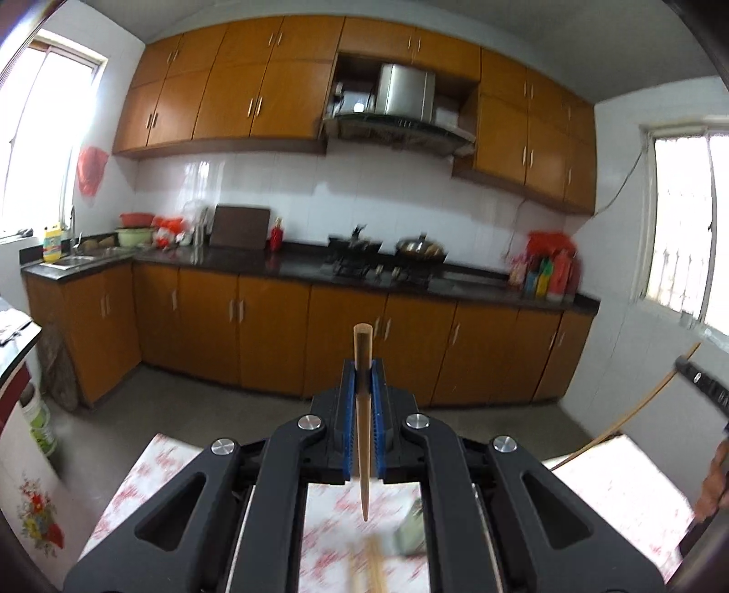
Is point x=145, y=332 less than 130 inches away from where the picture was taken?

yes

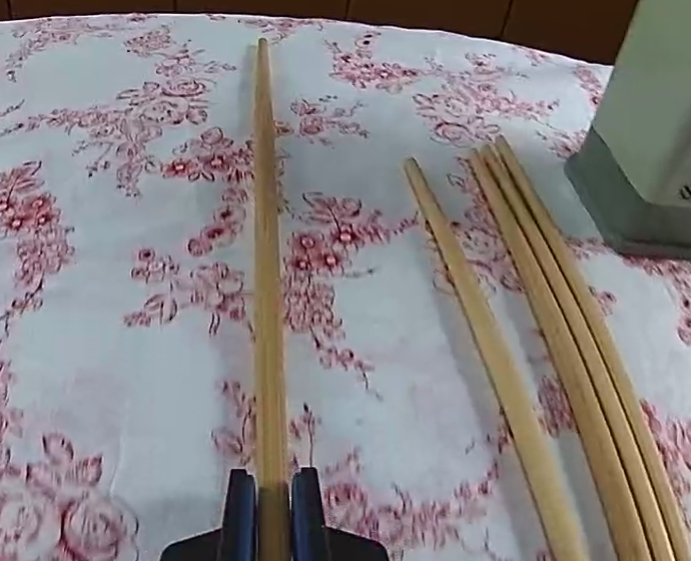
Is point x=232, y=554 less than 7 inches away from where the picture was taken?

yes

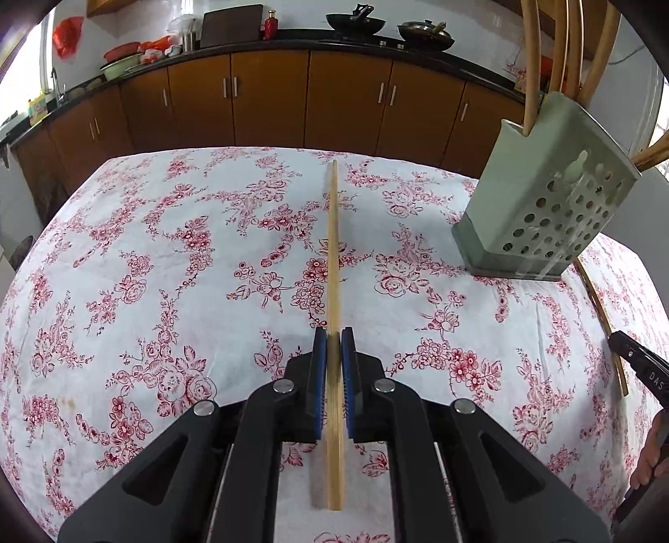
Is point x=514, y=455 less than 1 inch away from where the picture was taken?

no

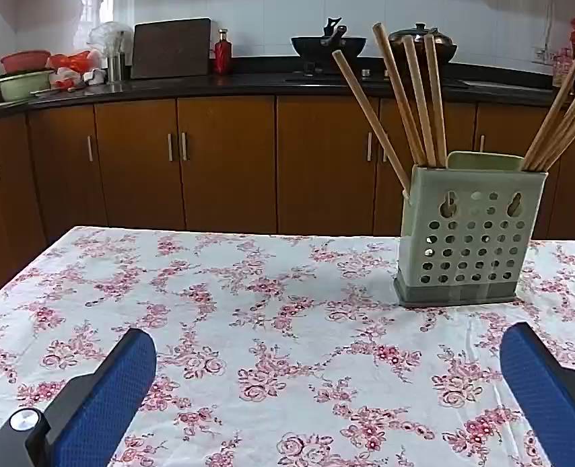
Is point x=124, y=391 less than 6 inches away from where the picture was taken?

yes

